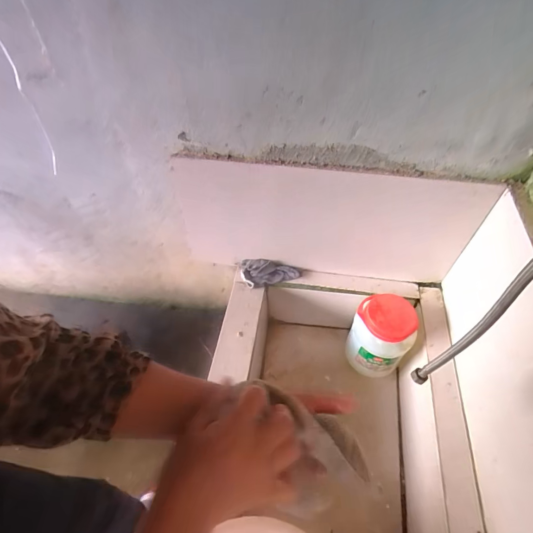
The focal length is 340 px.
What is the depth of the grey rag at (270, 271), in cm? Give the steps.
Edges: (240, 274), (302, 272)
Real size ≈ 19.7 cm
Size in the image = sqrt((302 - 240)^2 + (274 - 272)^2) = 62 px
Distance = focal length * real size / size in the image = 340 * 19.7 / 62 = 108.0 cm
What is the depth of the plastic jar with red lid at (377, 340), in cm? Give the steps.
Edges: (382, 293), (381, 377)
Real size ≈ 24.8 cm
Size in the image = sqrt((382 - 381)^2 + (377 - 293)^2) = 84 px
Distance = focal length * real size / size in the image = 340 * 24.8 / 84 = 100.4 cm
